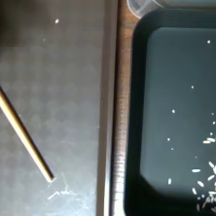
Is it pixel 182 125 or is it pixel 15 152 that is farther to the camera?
pixel 15 152

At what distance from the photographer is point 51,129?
31.1 cm

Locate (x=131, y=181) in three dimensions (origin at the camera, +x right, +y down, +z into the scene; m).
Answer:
(0.022, 0.068, 0.298)

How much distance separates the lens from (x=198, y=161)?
11.36 inches

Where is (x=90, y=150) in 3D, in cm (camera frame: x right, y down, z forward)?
(-1.7, 4.1, 30.6)

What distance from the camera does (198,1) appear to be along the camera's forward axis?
10.52 inches

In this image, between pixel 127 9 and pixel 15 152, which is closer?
pixel 127 9

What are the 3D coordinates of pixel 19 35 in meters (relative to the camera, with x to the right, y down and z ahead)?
(-0.088, -0.071, 0.306)

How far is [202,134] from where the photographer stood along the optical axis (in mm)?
286

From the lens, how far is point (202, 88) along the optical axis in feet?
0.923

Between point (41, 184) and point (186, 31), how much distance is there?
0.202 m

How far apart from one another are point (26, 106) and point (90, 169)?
89 mm

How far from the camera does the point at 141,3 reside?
0.280 m

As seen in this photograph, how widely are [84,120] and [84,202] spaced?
82 millimetres

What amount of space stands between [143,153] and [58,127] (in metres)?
0.085

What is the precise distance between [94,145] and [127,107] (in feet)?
0.157

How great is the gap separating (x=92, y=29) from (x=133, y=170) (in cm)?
13.7

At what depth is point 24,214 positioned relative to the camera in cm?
32.5

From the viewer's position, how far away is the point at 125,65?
29.3cm

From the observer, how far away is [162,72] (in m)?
0.286
